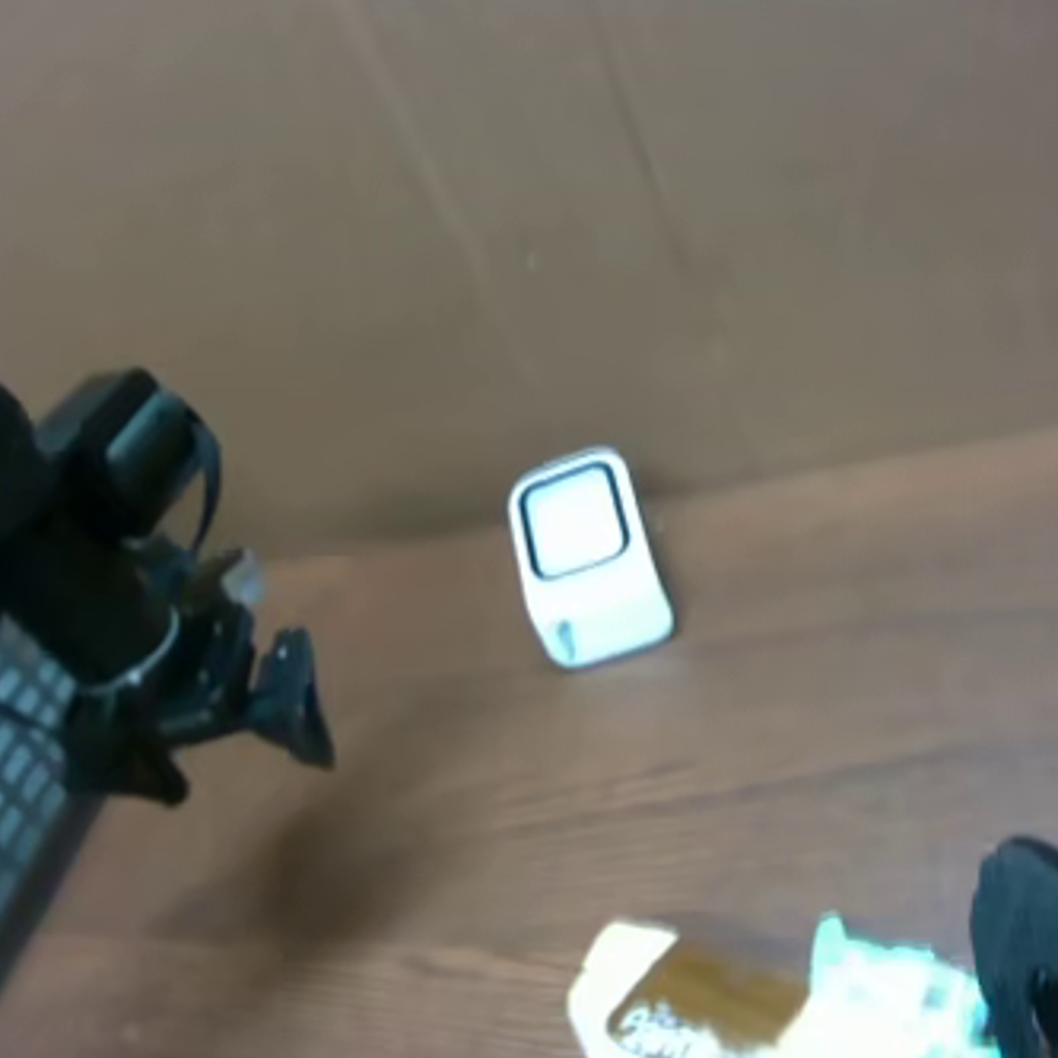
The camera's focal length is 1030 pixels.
Suppose someone stood far beyond both objects, looking straight back toward the camera. Which would be farther from them, the pouch or the scanner?
[1] the scanner
[2] the pouch

[2] the pouch

Drag the pouch horizontally toward the nearest side edge of the frame. Which of its sides is at the back, right or left?
[1] right
[2] left

[2] left

Hooking the pouch and towing it rightward across the picture would take it which way, away from the centre or toward the centre?
[1] toward the centre
[2] away from the centre

[2] away from the centre

